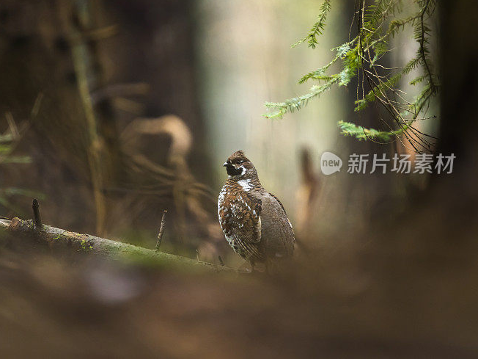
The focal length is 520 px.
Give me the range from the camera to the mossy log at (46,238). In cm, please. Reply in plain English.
The distance from the camera to the mossy log at (46,238) is 111.0 cm.

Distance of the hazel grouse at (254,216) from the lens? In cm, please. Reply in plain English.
The hazel grouse at (254,216) lies at roughly 110.4 cm from the camera.

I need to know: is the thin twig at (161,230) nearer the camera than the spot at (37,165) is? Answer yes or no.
yes

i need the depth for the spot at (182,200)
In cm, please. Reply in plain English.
The spot at (182,200) has a depth from the camera of 117.3 cm.

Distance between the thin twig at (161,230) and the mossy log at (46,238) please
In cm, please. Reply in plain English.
Between the thin twig at (161,230) and the mossy log at (46,238), the distance is 24.9 cm.

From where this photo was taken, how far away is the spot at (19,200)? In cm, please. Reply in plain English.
The estimated depth of the spot at (19,200) from the camera is 121.6 cm.

